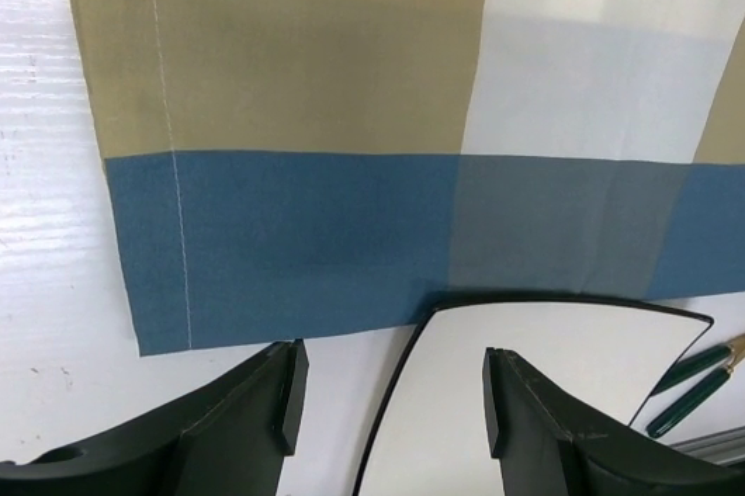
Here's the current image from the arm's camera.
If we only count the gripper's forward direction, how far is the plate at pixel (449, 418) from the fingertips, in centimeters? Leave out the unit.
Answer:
8.1
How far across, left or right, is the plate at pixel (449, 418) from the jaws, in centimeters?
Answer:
right 2.8
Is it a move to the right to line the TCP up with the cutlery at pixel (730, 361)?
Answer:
Yes.
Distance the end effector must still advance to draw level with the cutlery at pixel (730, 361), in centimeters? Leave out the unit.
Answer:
16.0
